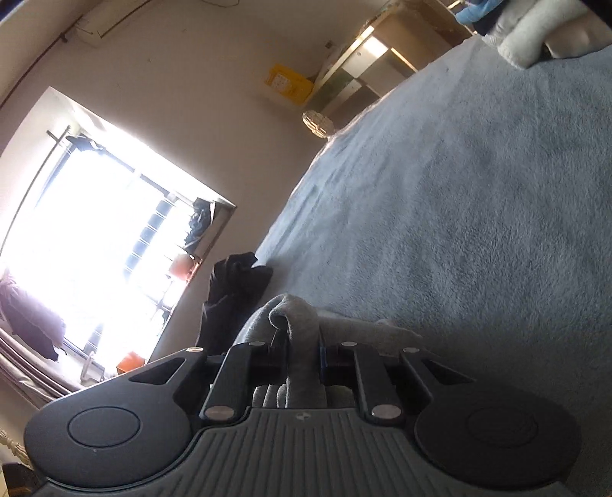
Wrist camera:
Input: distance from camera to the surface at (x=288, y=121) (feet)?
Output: 5.2
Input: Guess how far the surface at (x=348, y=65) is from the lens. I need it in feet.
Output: 3.6
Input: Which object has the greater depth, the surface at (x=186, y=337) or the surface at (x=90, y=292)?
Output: surface at (x=90, y=292)
